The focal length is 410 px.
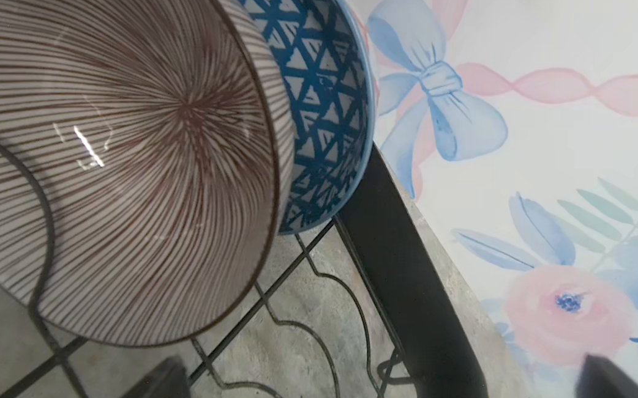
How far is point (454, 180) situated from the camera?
0.35 metres

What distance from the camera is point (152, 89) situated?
0.519 ft

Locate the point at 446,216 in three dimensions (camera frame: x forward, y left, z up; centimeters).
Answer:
(38.2, -12.2, -1.4)

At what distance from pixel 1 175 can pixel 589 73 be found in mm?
315

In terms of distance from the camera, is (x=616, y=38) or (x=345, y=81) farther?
(x=616, y=38)

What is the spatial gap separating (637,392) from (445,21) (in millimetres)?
259

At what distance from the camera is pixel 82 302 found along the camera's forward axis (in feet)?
0.50

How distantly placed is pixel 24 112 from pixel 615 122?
0.33 metres

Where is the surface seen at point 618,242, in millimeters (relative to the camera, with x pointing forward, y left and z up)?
(323, -258, -36)

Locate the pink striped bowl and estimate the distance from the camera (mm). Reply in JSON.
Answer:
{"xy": [83, 115], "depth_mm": 157}

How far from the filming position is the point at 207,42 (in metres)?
0.14

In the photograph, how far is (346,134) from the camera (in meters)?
0.15

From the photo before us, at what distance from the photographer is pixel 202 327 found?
0.413 ft

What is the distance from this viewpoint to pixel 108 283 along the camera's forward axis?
0.15 meters

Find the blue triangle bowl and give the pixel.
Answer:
(319,64)

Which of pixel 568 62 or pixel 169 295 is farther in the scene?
pixel 568 62

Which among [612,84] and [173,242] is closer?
[173,242]

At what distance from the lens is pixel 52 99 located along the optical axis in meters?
0.15

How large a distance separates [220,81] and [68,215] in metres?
0.07
